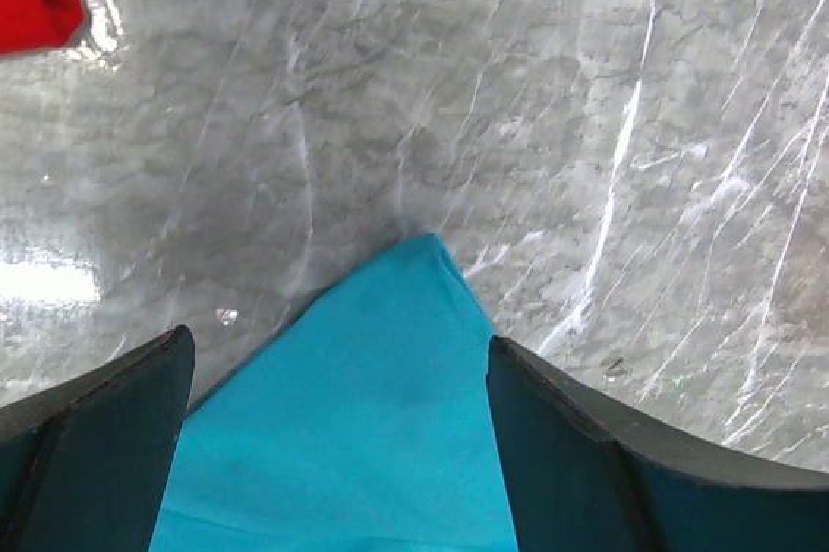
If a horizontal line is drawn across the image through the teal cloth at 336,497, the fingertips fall above it.
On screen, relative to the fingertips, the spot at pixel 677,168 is higher.
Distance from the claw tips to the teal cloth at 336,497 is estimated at 111 mm.
